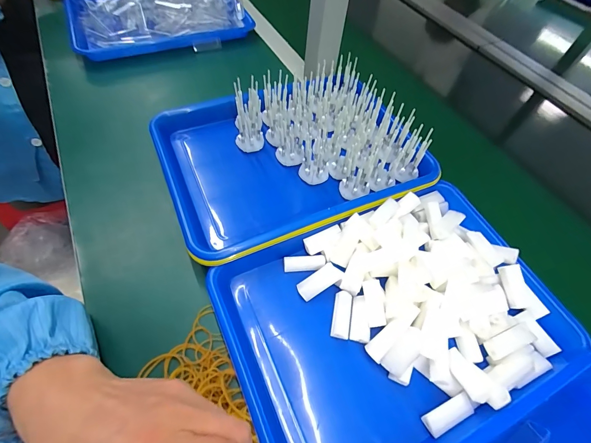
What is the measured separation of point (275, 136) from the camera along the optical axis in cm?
44.0

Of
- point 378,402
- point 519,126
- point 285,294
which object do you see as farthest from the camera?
point 519,126

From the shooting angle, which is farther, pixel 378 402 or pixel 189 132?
pixel 189 132

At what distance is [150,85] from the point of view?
0.54 metres

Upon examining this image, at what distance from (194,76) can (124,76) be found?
122 millimetres

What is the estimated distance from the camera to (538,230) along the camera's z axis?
1.54 meters

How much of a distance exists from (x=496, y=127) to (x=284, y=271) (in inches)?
51.89

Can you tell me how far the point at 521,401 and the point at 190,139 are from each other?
0.48m

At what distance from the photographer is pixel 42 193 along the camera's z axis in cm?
95.4

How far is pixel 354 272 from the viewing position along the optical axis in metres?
0.33

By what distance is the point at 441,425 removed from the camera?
10.75 inches

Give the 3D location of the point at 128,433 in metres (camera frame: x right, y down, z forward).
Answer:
(-0.092, 0.116, 0.171)

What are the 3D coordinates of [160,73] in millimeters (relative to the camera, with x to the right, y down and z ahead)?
(-242, -267, 559)

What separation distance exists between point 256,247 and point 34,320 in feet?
0.62

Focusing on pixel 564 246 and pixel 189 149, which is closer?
pixel 189 149

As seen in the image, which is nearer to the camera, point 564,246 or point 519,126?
point 519,126

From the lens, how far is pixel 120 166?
427 millimetres

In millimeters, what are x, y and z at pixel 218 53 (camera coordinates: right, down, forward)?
(-152, -328, 608)

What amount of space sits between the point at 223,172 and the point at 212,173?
0.01m

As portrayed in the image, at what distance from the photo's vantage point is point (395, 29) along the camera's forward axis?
149.1 centimetres

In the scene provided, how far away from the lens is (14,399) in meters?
0.20

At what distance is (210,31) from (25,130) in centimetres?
53.4

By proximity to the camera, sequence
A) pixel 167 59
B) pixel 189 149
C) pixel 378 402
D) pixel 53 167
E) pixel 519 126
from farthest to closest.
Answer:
pixel 519 126, pixel 53 167, pixel 167 59, pixel 189 149, pixel 378 402
